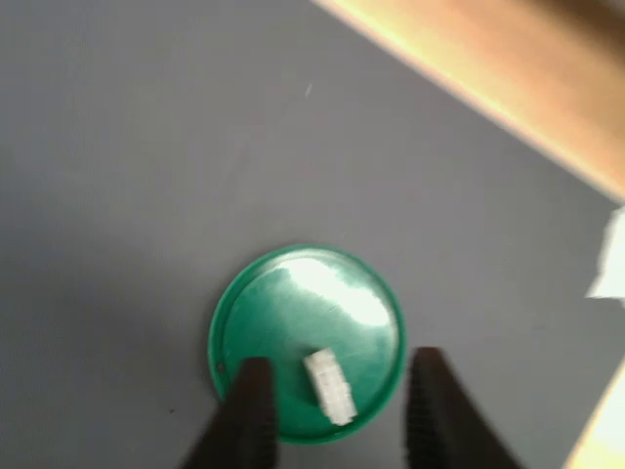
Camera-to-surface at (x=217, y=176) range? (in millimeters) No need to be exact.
261 millimetres
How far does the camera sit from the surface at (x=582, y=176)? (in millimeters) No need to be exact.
279 millimetres
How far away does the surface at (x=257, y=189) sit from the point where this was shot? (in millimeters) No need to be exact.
263 millimetres
